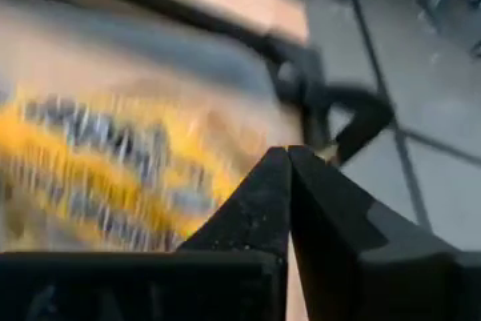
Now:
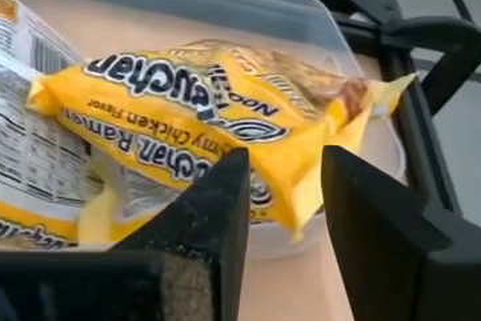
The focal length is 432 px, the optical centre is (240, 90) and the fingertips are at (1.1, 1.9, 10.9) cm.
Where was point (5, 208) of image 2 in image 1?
out of view
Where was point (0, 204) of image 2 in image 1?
out of view
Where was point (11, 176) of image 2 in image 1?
out of view
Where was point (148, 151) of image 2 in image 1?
[80, 204]
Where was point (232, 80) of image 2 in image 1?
[172, 145]
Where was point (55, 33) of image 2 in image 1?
out of view
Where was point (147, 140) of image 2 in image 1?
[79, 193]
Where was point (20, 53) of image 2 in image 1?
out of view
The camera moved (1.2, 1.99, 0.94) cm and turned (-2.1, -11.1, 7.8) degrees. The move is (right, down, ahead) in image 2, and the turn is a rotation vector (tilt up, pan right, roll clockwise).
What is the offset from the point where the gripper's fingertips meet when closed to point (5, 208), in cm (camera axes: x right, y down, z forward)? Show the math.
In image 1: out of view, so can't triangulate
Depth ~ 14.4 cm
Right of the camera = (x - centre x) * depth / focal length = (5 - 240) * 14.4 / 432 = -7.8 cm
Down from the camera = (y - centre y) * depth / focal length = (208 - 90) * 14.4 / 432 = 3.9 cm
Offset = (right, down, depth) - fingertips = (-7.8, 3.9, 14.4) - (1.1, 1.9, 10.9) = (-8.9, 2.0, 3.5) cm
Between the fingers? no
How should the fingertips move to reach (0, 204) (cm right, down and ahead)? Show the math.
In image 1: out of view, so can't triangulate
Depth ~ 14.2 cm
Right of the camera = (x - centre x) * depth / focal length = (0 - 240) * 14.2 / 432 = -7.9 cm
Down from the camera = (y - centre y) * depth / focal length = (204 - 90) * 14.2 / 432 = 3.7 cm
Offset = (right, down, depth) - fingertips = (-7.9, 3.7, 14.2) - (1.1, 1.9, 10.9) = (-9.0, 1.8, 3.3) cm
Between the fingers? no
